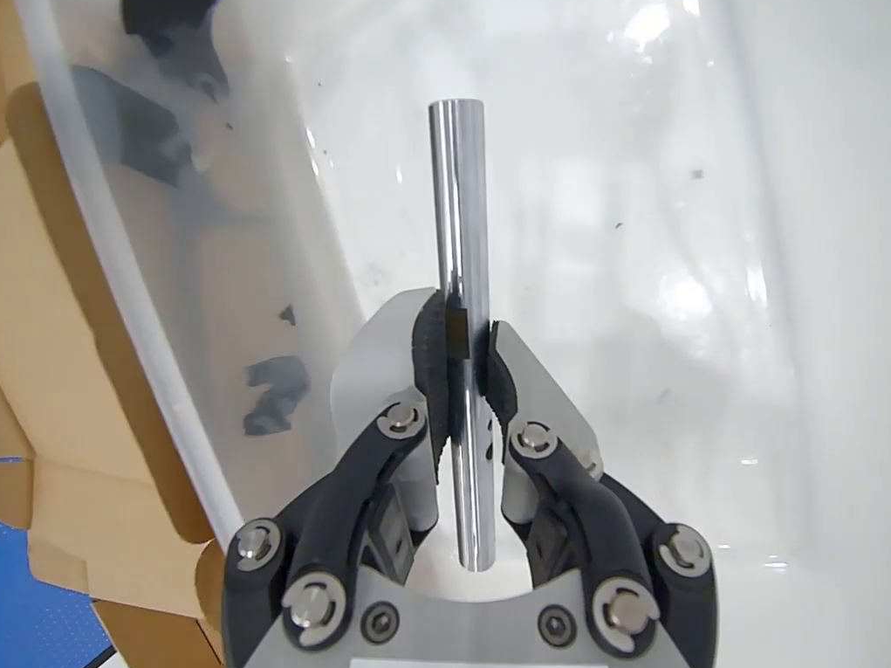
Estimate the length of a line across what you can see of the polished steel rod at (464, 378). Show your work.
True span ≈ 14.6 cm
Endpoints: (456, 99), (470, 570)
Span in pixels = √((470 - 456)² + (570 - 99)²) = 471 px
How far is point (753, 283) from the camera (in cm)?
14.3
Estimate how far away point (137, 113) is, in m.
0.137
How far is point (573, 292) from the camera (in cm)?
16.8
